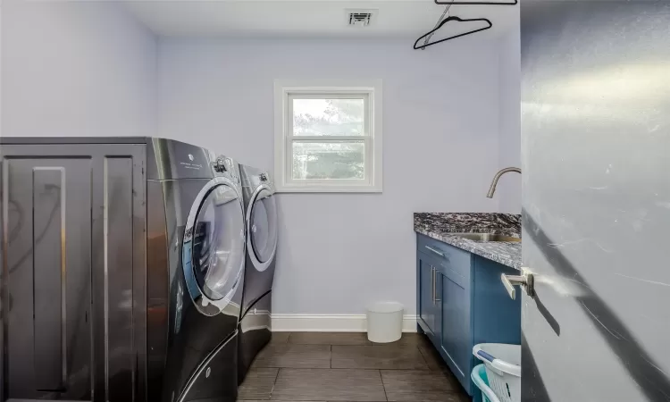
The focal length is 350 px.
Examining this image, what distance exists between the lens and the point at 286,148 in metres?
2.90

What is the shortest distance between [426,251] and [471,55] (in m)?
1.63

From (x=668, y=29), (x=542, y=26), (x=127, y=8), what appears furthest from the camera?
(x=127, y=8)

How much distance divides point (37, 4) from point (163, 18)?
896 mm

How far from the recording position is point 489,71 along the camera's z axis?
9.37 ft

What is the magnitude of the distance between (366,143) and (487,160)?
3.25 feet

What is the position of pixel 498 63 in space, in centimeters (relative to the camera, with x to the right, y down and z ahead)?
(132, -111, 284)

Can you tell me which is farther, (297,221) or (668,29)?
(297,221)

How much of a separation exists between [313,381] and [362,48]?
245 centimetres

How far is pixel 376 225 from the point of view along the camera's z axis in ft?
9.41

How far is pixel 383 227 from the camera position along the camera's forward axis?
2865mm

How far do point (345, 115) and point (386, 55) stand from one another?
58 cm

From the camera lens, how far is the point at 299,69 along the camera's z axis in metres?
2.86

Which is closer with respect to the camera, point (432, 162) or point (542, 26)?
point (542, 26)

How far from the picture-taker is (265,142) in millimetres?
2855

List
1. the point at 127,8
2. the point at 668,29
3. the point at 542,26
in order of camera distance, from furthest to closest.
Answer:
the point at 127,8, the point at 542,26, the point at 668,29

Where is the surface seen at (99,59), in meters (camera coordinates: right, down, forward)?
(-1.45, -0.87, 2.16)

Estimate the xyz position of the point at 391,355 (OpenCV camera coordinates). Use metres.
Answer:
(0.39, 1.05, 2.40)

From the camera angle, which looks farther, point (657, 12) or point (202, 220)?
point (202, 220)

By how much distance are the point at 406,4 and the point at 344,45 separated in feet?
2.16

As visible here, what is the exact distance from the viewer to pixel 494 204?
9.41 feet

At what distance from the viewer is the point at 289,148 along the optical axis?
115 inches

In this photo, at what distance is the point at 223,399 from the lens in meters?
1.67
